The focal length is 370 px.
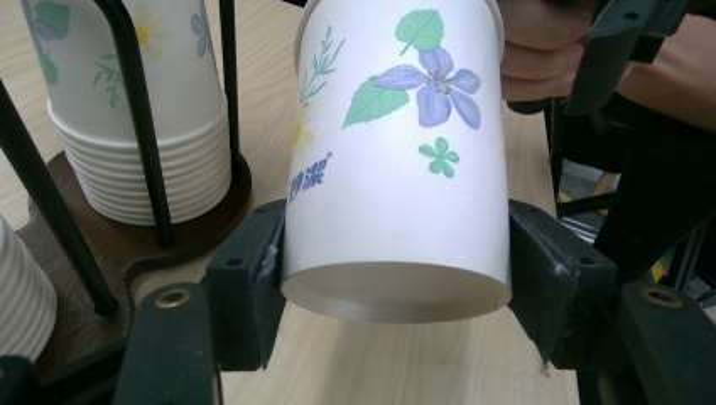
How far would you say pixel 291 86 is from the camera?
1.073 ft

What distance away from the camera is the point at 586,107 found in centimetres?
9.3

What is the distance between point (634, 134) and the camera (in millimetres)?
312

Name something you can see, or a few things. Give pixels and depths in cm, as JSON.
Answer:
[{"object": "empty paper cup", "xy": [397, 159], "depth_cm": 6.7}]

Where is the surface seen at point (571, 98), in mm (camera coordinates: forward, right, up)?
(93, 54, 27)

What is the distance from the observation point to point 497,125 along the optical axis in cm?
8.1

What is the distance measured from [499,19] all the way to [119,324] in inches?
6.89

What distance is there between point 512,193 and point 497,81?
22.4cm

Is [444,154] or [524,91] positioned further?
[524,91]

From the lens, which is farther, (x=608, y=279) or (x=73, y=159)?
(x=73, y=159)

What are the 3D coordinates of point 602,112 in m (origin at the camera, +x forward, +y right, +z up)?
(0.332, 0.222, 0.083)

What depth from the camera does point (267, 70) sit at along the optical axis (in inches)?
13.33

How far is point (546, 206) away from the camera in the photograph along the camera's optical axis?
0.29m

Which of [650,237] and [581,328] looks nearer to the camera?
[581,328]

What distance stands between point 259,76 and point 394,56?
28.3 centimetres

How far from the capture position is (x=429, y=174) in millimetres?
66

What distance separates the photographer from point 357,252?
6.3 centimetres

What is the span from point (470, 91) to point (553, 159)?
1.032ft
